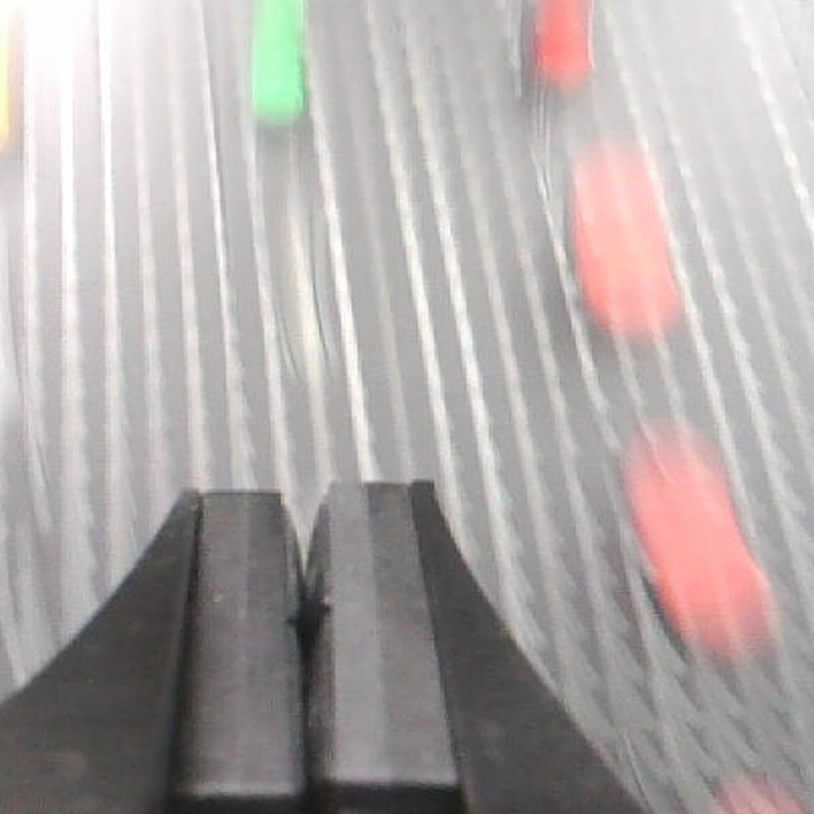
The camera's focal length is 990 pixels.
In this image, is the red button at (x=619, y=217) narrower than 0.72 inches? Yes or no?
no
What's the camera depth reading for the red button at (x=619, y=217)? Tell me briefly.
Somewhere near 16.7 inches.
